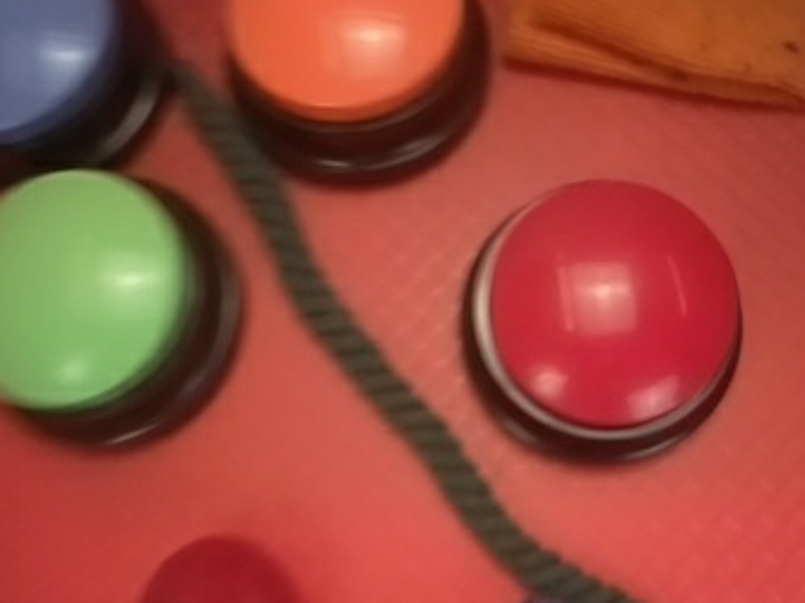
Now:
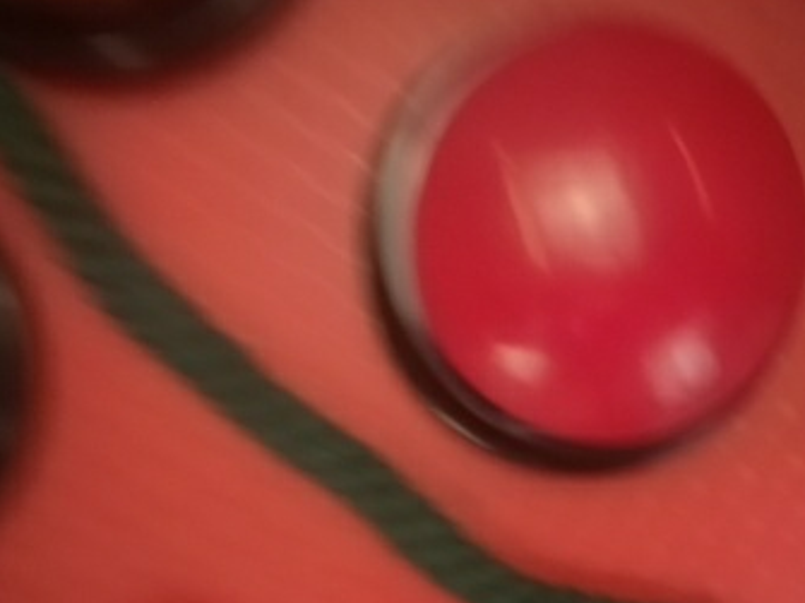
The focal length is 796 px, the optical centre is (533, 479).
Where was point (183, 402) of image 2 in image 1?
[329, 377]
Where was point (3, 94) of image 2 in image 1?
[262, 176]
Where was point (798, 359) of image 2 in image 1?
[739, 417]
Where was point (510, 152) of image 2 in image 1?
[561, 252]
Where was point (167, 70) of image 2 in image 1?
[363, 180]
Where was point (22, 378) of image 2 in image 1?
[232, 344]
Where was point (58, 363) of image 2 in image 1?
[256, 340]
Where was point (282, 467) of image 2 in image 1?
[382, 428]
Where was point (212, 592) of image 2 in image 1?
[317, 503]
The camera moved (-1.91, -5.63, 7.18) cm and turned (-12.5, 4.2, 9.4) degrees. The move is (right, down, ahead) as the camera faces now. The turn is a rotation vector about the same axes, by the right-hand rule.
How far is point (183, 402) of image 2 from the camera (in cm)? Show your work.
Same point in image 1: (329, 377)
Lens distortion: small
Without the rotation = (329, 377) rotated by (12.5, -4.2, -9.4) degrees = (224, 232)
Disparity in y = 232 − 402 = -170 px
Pixels from centre = 232 − 479 = -247 px
Depth = (focal length × move down − pixels from centre × move ahead) ÷ disparity = (796 × (-5.63) − (-247) × 7.18) ÷ (-170) = (-4481.48 − (-1773.46)) ÷ (-170) = -2708.02 ÷ (-170) = 15.9 cm
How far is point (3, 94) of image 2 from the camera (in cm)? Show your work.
Same point in image 1: (262, 176)
Lens distortion: too large to triangulate
Estimated depth ≈ 14.8 cm
